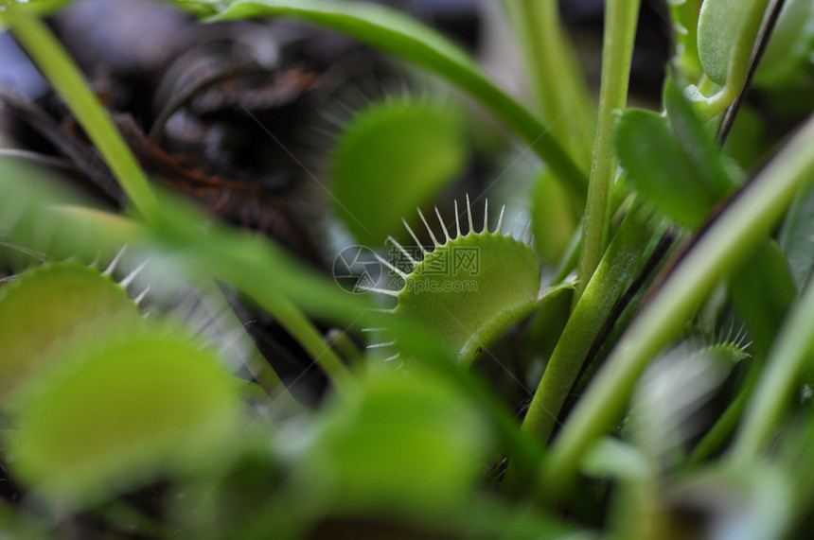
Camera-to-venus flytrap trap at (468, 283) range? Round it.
10 cm

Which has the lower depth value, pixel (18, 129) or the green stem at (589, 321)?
the green stem at (589, 321)

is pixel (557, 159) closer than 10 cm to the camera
no

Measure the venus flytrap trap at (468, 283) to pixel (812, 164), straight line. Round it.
4 cm

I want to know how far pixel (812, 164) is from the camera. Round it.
7 cm

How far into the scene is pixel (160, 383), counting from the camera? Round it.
7 cm

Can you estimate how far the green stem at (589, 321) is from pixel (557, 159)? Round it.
3 cm

